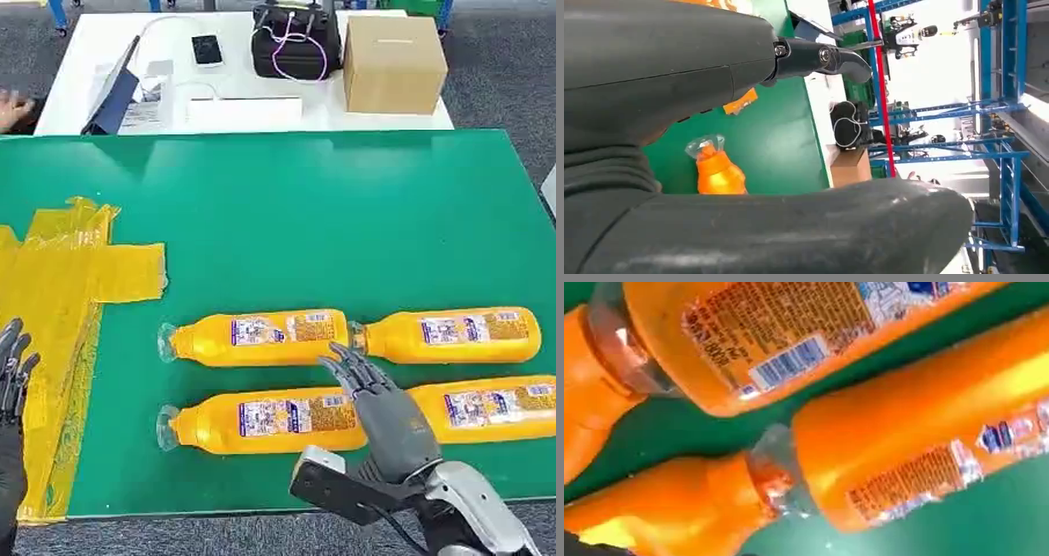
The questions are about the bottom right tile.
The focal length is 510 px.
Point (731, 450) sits 13.8 inches from the camera.
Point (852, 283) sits 7.7 inches from the camera.
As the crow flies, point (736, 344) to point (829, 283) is 1.7 inches.
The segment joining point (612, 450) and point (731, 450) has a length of 3.0 inches.
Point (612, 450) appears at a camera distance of 13.5 inches.
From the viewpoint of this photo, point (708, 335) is 7.9 inches away.
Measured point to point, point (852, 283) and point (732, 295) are 1.8 inches apart.
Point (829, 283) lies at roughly 7.7 inches from the camera.
